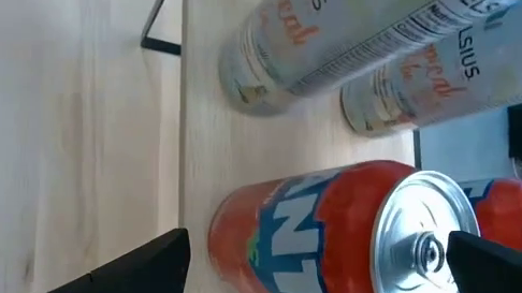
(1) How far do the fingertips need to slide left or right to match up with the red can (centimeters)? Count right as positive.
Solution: 0.8
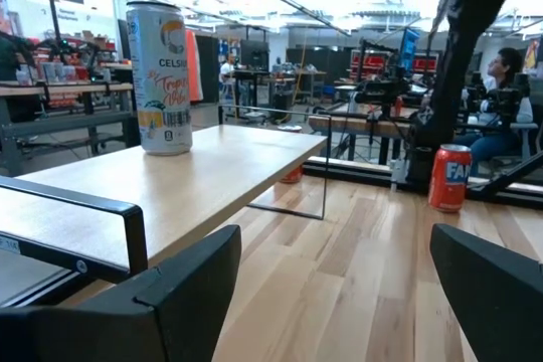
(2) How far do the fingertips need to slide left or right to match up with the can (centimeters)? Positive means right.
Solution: -16.3
